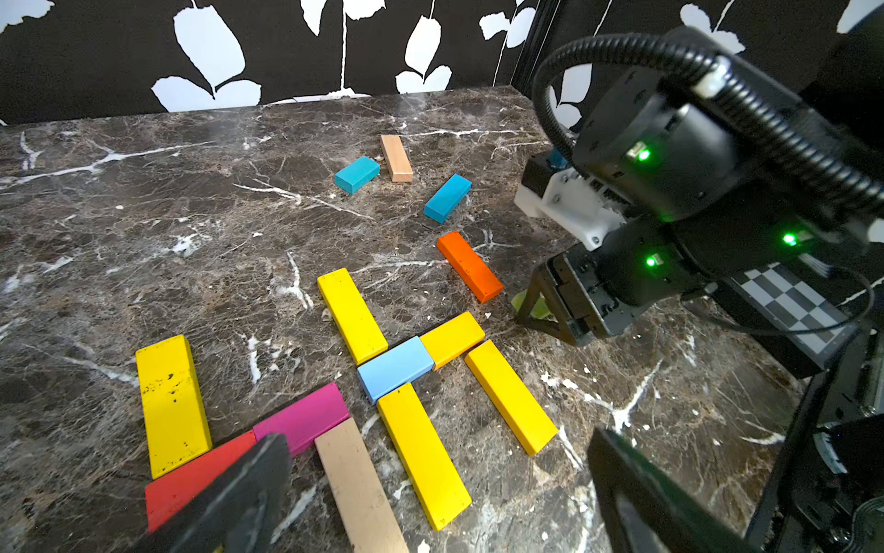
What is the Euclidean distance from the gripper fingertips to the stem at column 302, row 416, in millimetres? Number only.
170
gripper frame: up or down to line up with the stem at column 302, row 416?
down
